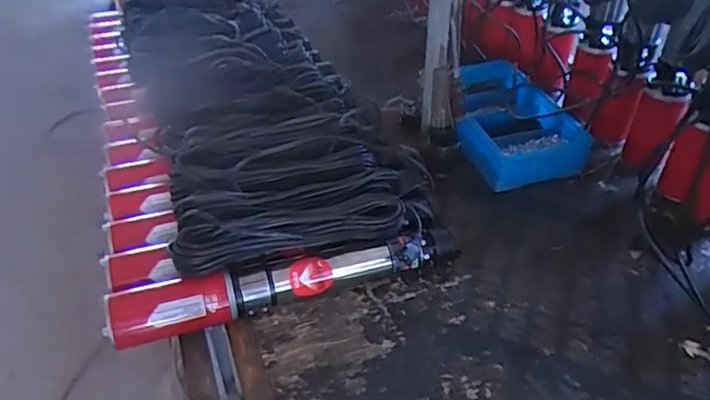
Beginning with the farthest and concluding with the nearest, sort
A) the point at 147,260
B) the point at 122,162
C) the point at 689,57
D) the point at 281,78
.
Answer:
the point at 281,78 → the point at 122,162 → the point at 147,260 → the point at 689,57

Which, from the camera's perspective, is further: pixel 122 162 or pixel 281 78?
pixel 281 78

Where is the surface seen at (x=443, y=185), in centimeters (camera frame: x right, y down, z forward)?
(16.8, -2.7, 102.6)

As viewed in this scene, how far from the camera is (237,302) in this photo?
749 mm

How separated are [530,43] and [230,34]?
2.270ft

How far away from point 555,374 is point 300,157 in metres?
0.508

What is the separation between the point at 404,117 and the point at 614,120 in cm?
42.7

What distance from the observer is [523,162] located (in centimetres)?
102.0

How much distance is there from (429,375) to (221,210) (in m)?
0.364

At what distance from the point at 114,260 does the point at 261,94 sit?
43.3 cm

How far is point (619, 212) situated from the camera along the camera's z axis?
0.979m

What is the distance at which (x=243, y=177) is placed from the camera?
88.1cm

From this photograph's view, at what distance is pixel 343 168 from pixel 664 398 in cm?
55.8

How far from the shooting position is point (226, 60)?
1137 millimetres

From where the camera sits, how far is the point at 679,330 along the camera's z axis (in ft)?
2.551

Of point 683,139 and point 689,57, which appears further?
point 683,139

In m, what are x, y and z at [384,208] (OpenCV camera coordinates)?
(0.045, 0.012, 0.831)

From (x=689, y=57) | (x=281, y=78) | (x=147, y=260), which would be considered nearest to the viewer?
(x=689, y=57)

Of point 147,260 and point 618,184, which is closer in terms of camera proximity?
point 147,260

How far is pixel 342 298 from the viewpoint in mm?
822

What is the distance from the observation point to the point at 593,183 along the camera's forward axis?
1.045 m

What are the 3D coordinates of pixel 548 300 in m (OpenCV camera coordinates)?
(0.300, 0.156, 0.841)

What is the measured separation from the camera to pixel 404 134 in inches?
46.50
